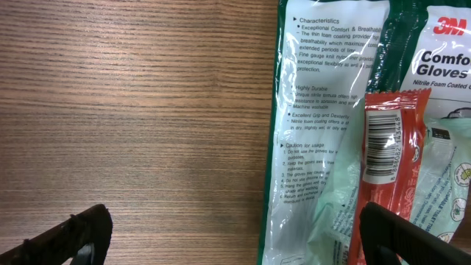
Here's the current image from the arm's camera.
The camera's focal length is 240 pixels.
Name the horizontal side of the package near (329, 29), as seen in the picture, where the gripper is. Left
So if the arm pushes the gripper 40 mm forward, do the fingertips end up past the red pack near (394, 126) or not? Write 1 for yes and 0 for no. 1
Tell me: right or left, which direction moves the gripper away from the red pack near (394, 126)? Left
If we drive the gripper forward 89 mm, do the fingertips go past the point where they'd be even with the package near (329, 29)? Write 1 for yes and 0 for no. 1
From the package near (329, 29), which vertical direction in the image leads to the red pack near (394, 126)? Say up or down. Down
